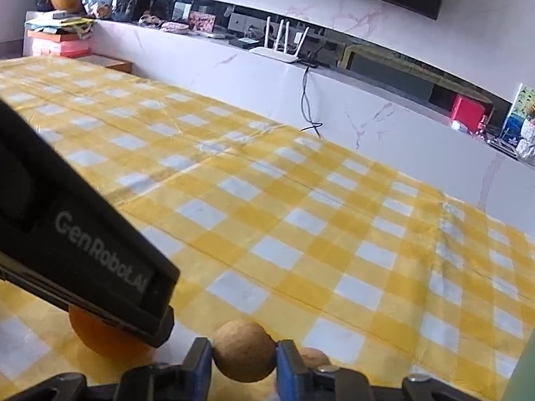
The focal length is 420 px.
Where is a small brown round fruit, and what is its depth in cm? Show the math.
Pixel: (244, 358)
Edge pixels: (239, 319), (251, 382)
Span in pixels = √((251 - 239)² + (382 - 319)²) = 64 px
Actual span ≈ 2.3 cm
Depth = focal length × actual span / span in pixels = 420 × 2.3 / 64 = 15.1 cm
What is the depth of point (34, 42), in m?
1.923
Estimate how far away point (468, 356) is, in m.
0.236
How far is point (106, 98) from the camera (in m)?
0.479
